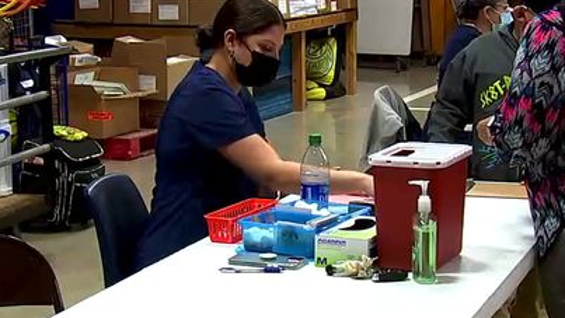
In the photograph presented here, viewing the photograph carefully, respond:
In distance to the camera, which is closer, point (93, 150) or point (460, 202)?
point (460, 202)

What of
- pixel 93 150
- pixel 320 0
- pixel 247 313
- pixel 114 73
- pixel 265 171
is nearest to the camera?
pixel 247 313

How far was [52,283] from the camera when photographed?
9.22ft

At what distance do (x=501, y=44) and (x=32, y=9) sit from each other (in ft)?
17.8

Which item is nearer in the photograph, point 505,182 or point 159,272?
point 159,272

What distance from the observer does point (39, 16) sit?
955 cm

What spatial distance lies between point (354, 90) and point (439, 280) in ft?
28.9

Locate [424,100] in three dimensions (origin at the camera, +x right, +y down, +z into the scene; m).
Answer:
(1.30, -0.54, 10.70)

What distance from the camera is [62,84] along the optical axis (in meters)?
7.57

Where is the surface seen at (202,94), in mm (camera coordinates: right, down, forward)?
(-213, -172, 3163)

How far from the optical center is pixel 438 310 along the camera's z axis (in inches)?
90.1

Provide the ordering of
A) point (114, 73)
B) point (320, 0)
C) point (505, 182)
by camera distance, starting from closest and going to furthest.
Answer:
point (505, 182), point (114, 73), point (320, 0)

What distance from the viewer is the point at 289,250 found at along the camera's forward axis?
2.70m

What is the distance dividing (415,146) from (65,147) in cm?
378

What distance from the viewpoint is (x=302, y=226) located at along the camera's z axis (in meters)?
2.70

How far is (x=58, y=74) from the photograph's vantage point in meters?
7.48

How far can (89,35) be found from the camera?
8961 mm

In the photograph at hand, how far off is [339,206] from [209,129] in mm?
415

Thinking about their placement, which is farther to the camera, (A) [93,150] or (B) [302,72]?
(B) [302,72]

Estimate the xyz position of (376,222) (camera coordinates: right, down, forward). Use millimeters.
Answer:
(208, 140, 2587)

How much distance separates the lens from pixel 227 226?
2.88 m

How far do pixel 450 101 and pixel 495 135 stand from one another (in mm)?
1449

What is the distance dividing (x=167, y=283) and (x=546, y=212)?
83 centimetres
